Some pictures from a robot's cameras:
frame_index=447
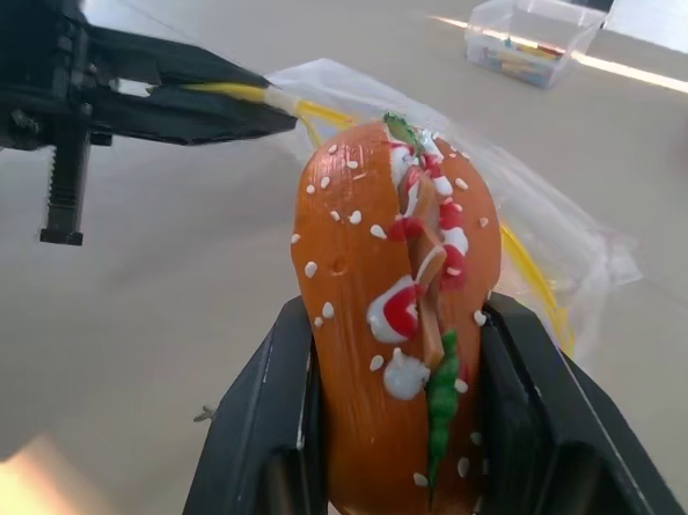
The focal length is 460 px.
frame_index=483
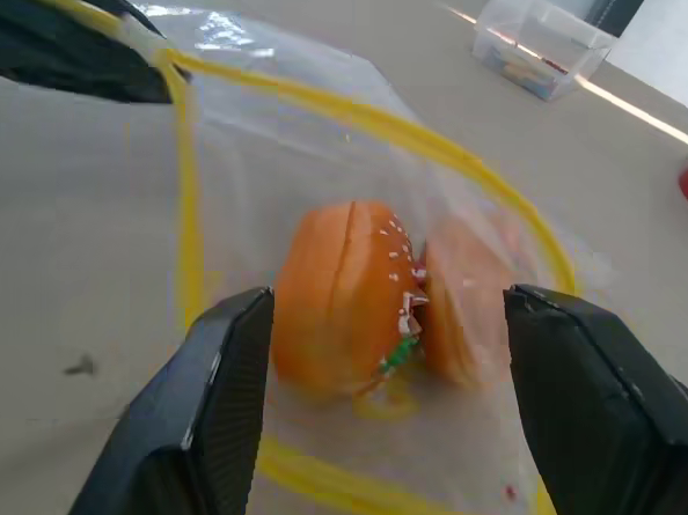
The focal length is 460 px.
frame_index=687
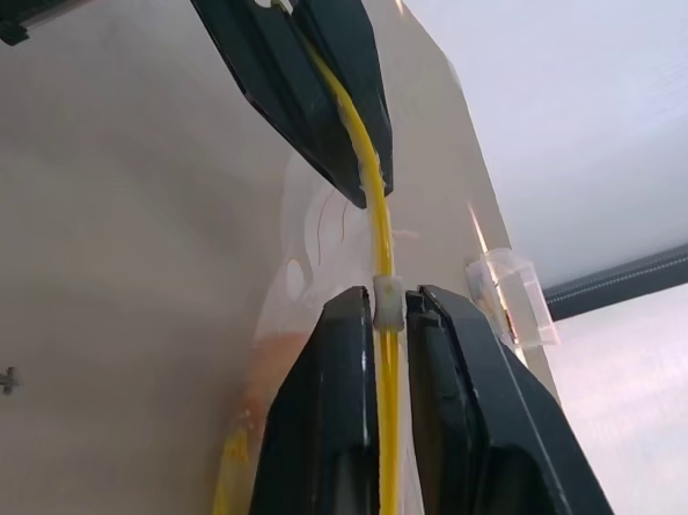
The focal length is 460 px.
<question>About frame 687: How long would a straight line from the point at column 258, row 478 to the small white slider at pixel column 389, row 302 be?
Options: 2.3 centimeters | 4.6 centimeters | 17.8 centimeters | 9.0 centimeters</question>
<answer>4.6 centimeters</answer>
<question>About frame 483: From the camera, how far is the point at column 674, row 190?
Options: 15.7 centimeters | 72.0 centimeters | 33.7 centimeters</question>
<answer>33.7 centimeters</answer>
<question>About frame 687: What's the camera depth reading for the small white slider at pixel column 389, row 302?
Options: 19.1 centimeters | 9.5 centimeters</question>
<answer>9.5 centimeters</answer>
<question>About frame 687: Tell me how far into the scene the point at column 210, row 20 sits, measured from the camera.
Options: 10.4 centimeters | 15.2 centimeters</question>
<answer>10.4 centimeters</answer>
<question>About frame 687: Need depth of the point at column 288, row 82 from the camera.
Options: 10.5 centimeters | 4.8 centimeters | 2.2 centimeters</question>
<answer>10.5 centimeters</answer>
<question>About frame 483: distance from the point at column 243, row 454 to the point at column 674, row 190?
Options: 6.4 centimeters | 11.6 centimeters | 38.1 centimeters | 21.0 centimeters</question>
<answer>38.1 centimeters</answer>
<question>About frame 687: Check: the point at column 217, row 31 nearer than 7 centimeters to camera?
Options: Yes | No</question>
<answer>No</answer>
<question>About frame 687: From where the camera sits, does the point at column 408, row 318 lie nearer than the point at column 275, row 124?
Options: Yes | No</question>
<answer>Yes</answer>
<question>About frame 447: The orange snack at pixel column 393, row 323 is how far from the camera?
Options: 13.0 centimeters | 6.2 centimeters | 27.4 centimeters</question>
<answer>6.2 centimeters</answer>
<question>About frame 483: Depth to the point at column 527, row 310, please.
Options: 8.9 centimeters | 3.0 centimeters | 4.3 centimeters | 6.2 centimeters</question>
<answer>8.9 centimeters</answer>
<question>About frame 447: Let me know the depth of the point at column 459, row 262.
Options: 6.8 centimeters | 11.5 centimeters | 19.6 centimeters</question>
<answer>6.8 centimeters</answer>
